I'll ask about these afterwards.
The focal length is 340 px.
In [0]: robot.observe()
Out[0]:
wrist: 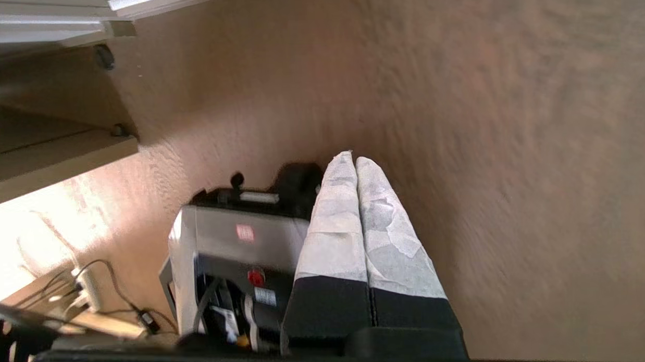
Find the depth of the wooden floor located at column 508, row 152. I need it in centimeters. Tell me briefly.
It's about 56.2 centimetres away.

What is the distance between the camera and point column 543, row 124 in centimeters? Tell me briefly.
Around 52.7 centimetres.

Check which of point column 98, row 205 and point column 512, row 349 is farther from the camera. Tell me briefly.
Point column 98, row 205 lies farther out.

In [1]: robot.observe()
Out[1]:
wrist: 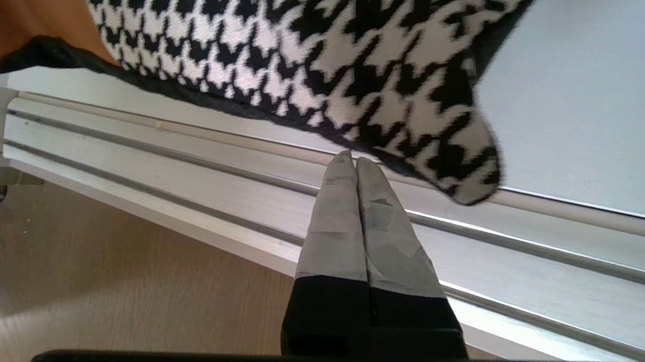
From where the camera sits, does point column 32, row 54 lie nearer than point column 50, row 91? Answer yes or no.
Yes.

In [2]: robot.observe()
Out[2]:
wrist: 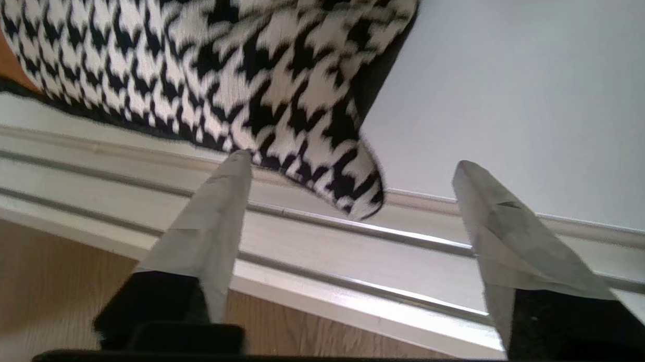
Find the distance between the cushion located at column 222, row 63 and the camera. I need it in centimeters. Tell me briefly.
Estimated at 13.5 centimetres.

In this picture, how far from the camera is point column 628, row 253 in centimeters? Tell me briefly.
Around 19.9 centimetres.

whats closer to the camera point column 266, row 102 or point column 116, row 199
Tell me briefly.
That's point column 266, row 102.

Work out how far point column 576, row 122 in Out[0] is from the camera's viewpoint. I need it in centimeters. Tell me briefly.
About 50.8 centimetres.

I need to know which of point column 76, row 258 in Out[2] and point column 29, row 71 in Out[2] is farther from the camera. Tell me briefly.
I think point column 76, row 258 in Out[2].

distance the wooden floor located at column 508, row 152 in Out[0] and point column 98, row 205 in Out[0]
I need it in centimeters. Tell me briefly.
About 118.9 centimetres, straight-line.

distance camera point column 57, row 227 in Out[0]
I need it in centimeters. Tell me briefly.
Its depth is about 126.7 centimetres.

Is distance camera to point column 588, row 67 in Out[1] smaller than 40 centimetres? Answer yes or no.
Yes.

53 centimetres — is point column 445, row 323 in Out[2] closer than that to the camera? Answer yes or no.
Yes.

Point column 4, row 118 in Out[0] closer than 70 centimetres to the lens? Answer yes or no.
No.

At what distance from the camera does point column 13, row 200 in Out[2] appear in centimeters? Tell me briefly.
Looks like 37.1 centimetres.

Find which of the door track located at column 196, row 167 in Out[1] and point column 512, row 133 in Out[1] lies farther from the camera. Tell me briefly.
The farther one is the door track located at column 196, row 167 in Out[1].

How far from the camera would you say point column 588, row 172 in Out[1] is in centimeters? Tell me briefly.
It's roughly 19.2 centimetres from the lens.

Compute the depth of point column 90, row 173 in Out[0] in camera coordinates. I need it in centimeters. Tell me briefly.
The depth is 105.0 centimetres.

